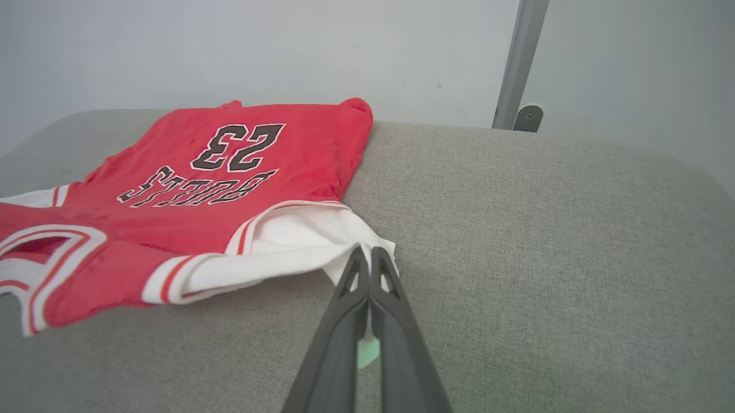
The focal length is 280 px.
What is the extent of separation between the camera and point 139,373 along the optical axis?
0.196 meters

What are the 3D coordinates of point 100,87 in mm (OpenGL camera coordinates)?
(-658, 294, -676)

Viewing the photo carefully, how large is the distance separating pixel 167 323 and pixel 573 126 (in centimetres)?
66.3

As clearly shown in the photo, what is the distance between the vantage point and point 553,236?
22.7 centimetres

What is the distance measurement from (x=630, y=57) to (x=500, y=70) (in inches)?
7.46

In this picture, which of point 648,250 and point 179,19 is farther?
point 179,19

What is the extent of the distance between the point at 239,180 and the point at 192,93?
49.8 cm

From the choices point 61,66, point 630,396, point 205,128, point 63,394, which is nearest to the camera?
point 630,396

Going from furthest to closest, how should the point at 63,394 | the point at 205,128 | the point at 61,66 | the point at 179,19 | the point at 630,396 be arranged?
the point at 61,66 > the point at 179,19 > the point at 205,128 > the point at 63,394 > the point at 630,396

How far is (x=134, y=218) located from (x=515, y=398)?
1.049ft

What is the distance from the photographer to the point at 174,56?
1.903 ft

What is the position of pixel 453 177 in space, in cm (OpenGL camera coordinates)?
(8.7, 2.8, -27.9)

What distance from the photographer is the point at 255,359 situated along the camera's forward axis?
19.2 cm

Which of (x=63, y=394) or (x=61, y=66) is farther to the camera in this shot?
(x=61, y=66)

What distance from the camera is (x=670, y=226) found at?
22.9cm

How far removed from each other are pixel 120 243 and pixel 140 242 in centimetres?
1.3

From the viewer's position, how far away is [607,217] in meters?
0.236

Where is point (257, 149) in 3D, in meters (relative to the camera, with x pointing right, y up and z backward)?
(-0.123, 0.064, -0.324)

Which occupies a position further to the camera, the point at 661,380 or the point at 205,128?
the point at 205,128

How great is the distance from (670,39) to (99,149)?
33.72 inches

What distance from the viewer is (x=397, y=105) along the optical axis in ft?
1.797

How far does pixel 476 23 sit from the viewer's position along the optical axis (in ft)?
1.342

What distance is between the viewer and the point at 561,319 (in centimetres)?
18.7
